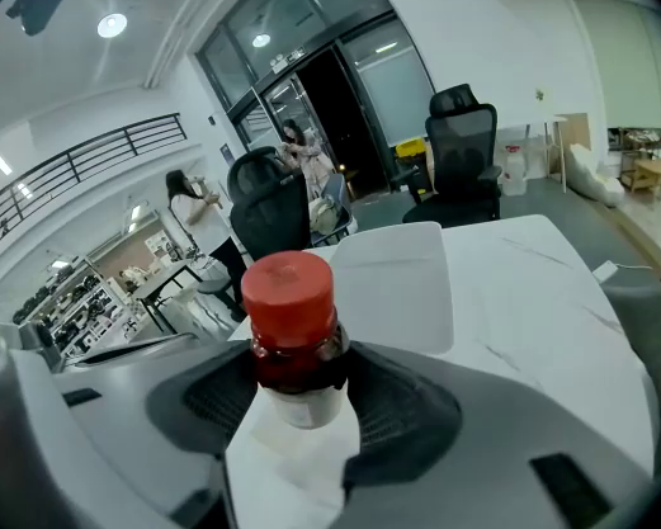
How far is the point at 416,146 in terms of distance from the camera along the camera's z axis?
7.375ft

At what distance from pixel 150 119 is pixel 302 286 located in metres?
5.385

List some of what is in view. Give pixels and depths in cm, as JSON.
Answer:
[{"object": "pale box", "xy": [397, 282], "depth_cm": 25.5}]

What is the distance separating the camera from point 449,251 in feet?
1.236

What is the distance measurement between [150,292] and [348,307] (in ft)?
6.621

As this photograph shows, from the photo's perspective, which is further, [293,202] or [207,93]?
[207,93]

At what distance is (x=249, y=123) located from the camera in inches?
119.71

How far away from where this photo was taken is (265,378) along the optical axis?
74 mm

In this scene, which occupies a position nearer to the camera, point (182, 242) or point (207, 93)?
point (207, 93)

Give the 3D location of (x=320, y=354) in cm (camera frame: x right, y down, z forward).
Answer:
(-0.3, 3.4, 7.0)

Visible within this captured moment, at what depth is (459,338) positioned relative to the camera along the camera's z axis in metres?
0.236

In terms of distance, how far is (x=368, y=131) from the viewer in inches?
97.97

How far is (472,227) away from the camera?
0.400 metres

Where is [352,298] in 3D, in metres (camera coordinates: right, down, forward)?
(0.030, 0.047, 0.265)

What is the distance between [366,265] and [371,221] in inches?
90.11

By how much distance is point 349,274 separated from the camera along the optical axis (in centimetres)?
30.8

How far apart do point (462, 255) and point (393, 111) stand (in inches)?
115.59
